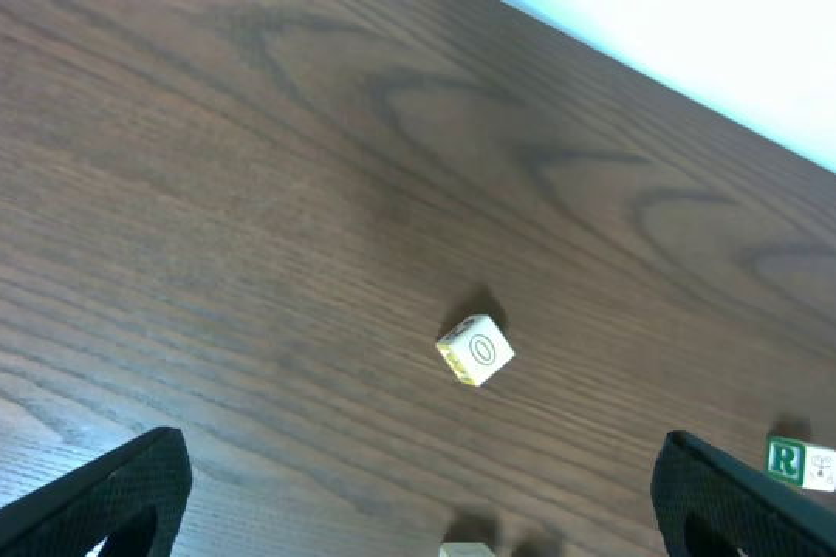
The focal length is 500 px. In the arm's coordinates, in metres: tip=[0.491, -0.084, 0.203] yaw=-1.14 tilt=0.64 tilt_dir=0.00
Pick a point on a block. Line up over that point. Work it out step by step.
Block: at (804, 463)
Going straight down, the gripper lands at: (309, 378)
Gap right in the picture ≈ 0.339 m
Gap up in the picture ≈ -0.062 m
Picture right, in the arm's axes = (cos(yaw), sin(yaw)) = (cos(-1.14), sin(-1.14)) = (0.418, -0.909)
Picture up, in the arm's axes = (-sin(yaw), cos(yaw)) = (0.909, 0.418)
Move = gap right · picture right + gap up · picture up = 0.339 · (0.418, -0.909) + (-0.062) · (0.909, 0.418) = (0.085, -0.334) m
Goal = tip + move = (0.491, -0.084) + (0.085, -0.334) = (0.576, -0.418) m
Distance to move = √(0.085² + (-0.334)²) = 0.345 m
Lined up already (within 0.02 m)? 0.345 ≥ 0.02, so no
